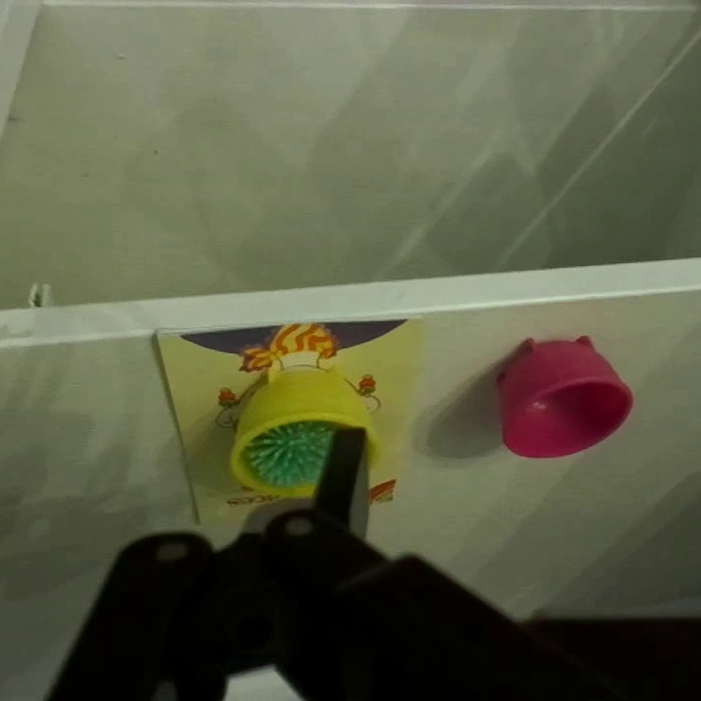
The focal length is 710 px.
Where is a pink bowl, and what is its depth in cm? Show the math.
Position in the image: (565, 392)
Edge pixels: (500, 399), (631, 394)
Size in the image = sqrt((631 - 500)^2 + (399 - 394)^2) = 131 px
Actual size: about 5.7 cm
Distance = focal length * actual size / size in the image = 710 * 5.7 / 131 = 30.9 cm
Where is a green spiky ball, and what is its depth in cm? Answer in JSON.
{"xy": [288, 451], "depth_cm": 28.3}
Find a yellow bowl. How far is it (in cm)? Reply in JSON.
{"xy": [305, 395], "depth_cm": 27.6}
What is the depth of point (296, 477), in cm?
29.0
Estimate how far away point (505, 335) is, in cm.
31.1
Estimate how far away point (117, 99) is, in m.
0.483
